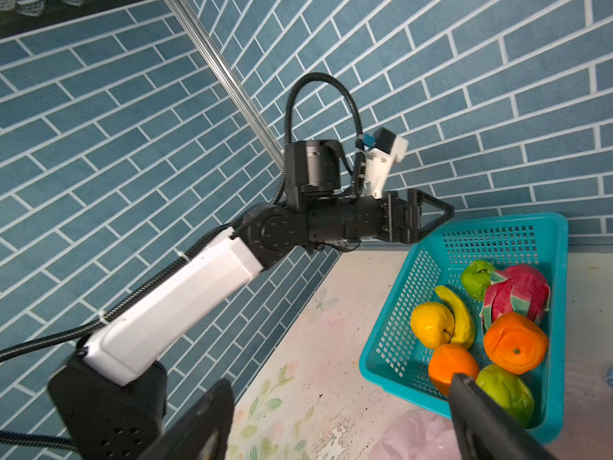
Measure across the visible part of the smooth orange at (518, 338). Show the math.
Real size ≈ 7.1 cm
Edges: (501, 367), (530, 320)
Size in the image = √((530 - 501)² + (367 - 320)²) = 55 px
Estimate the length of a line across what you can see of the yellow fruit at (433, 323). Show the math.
Real size ≈ 7.5 cm
Edges: (413, 331), (453, 316)
Size in the image = √((453 - 413)² + (331 - 316)²) = 43 px
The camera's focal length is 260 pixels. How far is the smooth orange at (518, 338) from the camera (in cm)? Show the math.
Distance from the camera = focal length · real size / size in the image = 260 · 7.1 / 55 = 33.6 cm
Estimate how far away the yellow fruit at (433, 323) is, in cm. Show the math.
Distance from the camera = focal length · real size / size in the image = 260 · 7.5 / 43 = 45.3 cm
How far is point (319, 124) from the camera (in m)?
0.686
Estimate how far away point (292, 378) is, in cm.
64.3
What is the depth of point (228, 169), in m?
0.749
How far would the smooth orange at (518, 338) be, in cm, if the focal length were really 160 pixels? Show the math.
Distance from the camera = focal length · real size / size in the image = 160 · 7.1 / 55 = 20.7 cm
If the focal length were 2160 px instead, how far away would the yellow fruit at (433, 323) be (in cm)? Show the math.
Distance from the camera = focal length · real size / size in the image = 2160 · 7.5 / 43 = 376.7 cm
